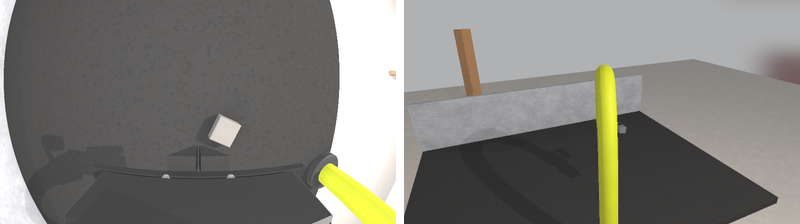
Along the camera's viewing axis, the block seen at (x=224, y=131) is 0.230 m out.
Along the camera's viewing axis, the surface at (x=32, y=145) is 0.262 m out.
Along the camera's viewing axis, the surface at (x=342, y=200) is 0.167 m out.
Along the camera's viewing axis, the surface at (x=322, y=145) is 0.261 m out.
Along the camera's viewing axis, the surface at (x=79, y=115) is 0.247 m out.
